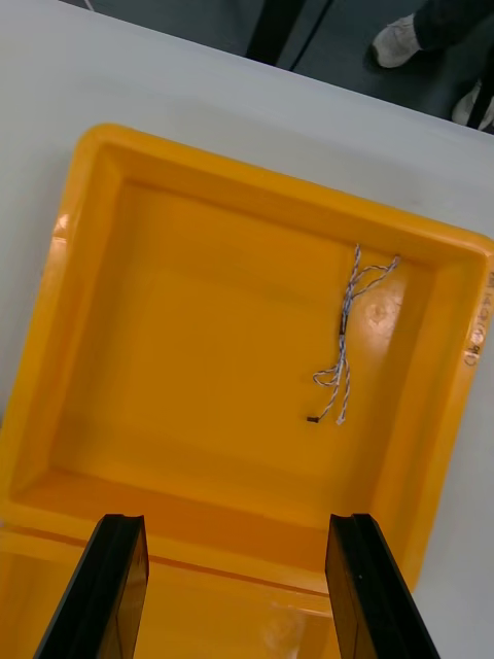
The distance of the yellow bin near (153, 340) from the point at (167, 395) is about 5.2 centimeters.
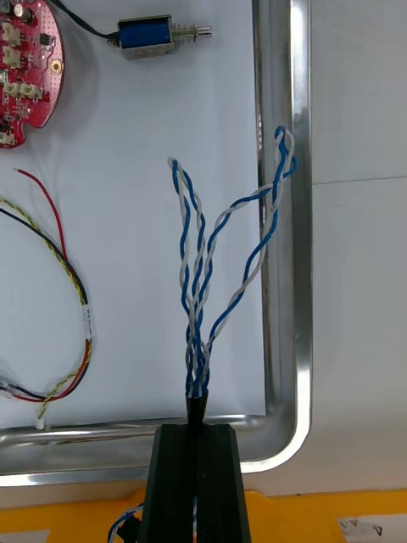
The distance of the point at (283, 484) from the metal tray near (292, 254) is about 19.2 centimeters.
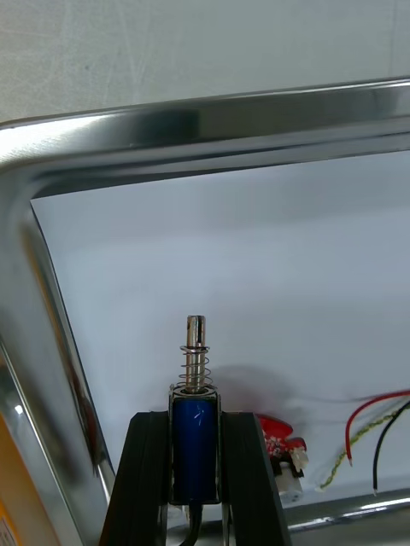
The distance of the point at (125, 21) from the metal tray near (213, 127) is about 5.2 centimeters.
